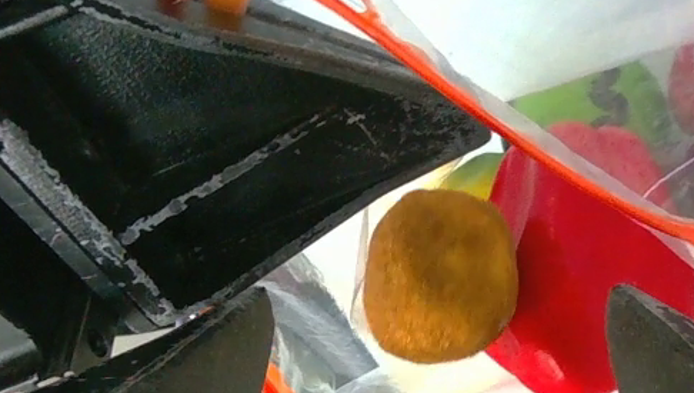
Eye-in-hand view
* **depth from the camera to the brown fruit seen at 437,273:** 0.17 m.
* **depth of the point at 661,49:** 0.31 m.
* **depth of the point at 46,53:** 0.11 m.
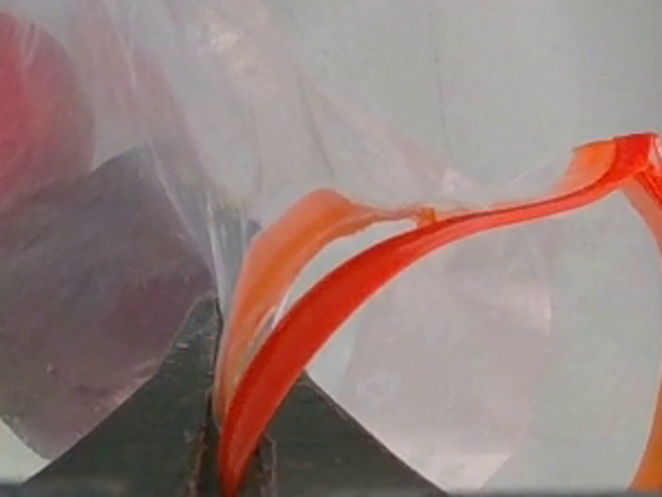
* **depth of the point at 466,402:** 0.41 m.
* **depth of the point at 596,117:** 0.45 m.
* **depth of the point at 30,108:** 0.30 m.
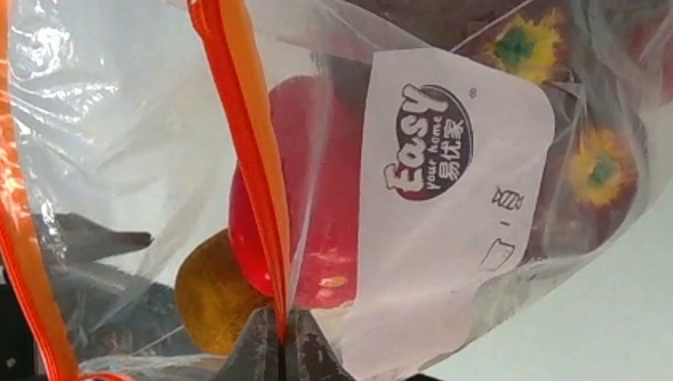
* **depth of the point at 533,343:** 0.39 m.
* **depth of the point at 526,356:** 0.39 m.
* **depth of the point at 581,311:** 0.37 m.
